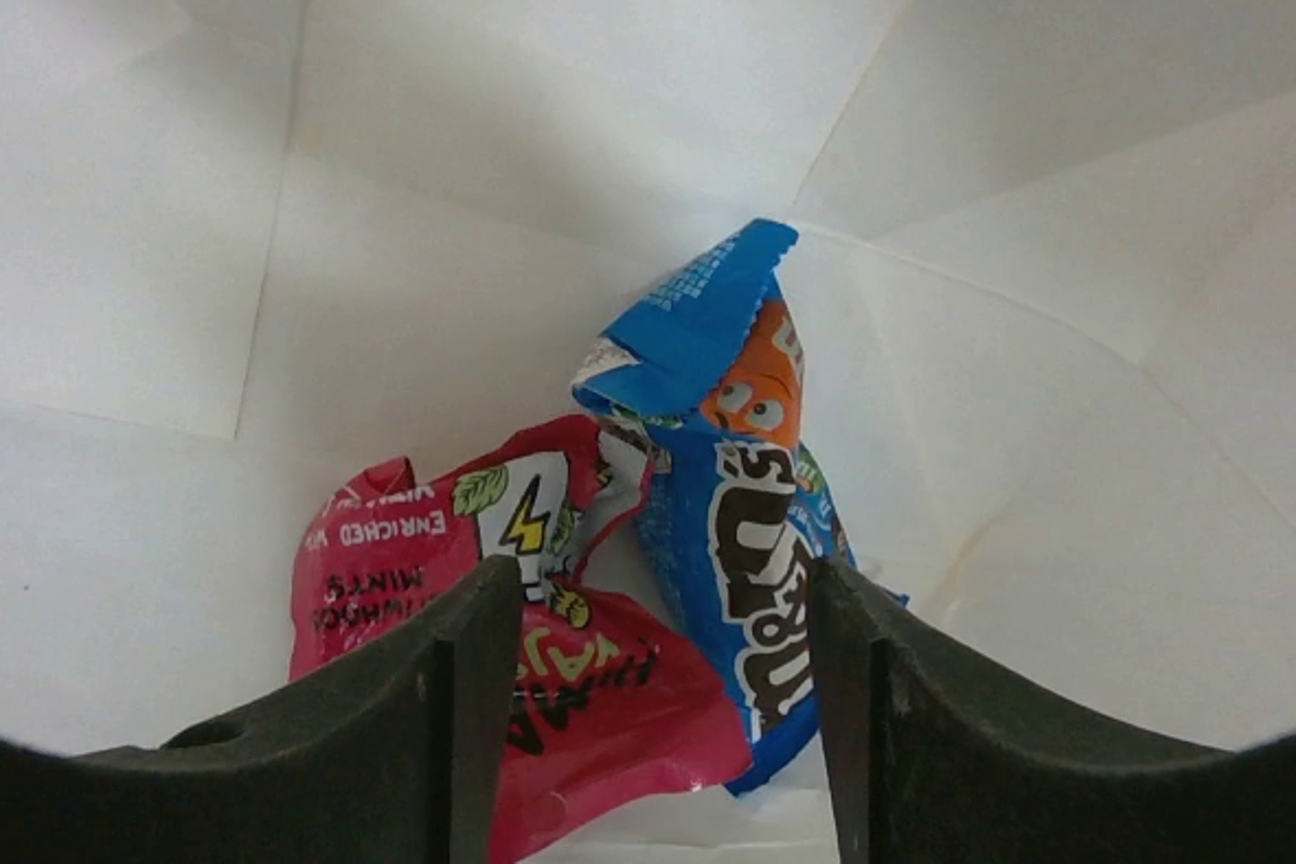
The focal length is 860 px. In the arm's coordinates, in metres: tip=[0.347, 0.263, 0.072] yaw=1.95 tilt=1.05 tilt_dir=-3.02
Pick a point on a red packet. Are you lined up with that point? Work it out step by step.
Red packet: pixel (393, 562)
Spot straight below the gripper: (593, 573)
Offset right in the image ≈ -0.041 m
Offset up in the image ≈ 0.002 m
Image right, in the arm's axes = (cos(yaw), sin(yaw)) = (cos(1.95), sin(1.95)) = (-0.370, 0.929)
Image up, in the arm's axes = (-sin(yaw), cos(yaw)) = (-0.929, -0.370)
Move = offset right · image right + offset up · image up = -0.041 · (-0.370, 0.929) + 0.002 · (-0.929, -0.370) = (0.013, -0.039) m
Goal = tip + move = (0.347, 0.263) + (0.013, -0.039) = (0.360, 0.224) m
Distance to move = √(0.013² + (-0.039)²) = 0.041 m
Lined up (within 0.02 m)? 0.041 ≥ 0.02, so no
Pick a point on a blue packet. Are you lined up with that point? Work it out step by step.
Blue packet: pixel (751, 547)
Spot straight below the gripper: (593, 573)
Offset right in the image ≈ 0.028 m
Offset up in the image ≈ 0.005 m
Image right, in the arm's axes = (cos(yaw), sin(yaw)) = (cos(1.95), sin(1.95)) = (-0.370, 0.929)
Image up, in the arm's axes = (-sin(yaw), cos(yaw)) = (-0.929, -0.370)
Move = offset right · image right + offset up · image up = 0.028 · (-0.370, 0.929) + 0.005 · (-0.929, -0.370) = (-0.015, 0.024) m
Goal = tip + move = (0.347, 0.263) + (-0.015, 0.024) = (0.332, 0.287) m
Distance to move = √((-0.015)² + 0.024²) = 0.028 m
Lined up (within 0.02 m)? 0.028 ≥ 0.02, so no
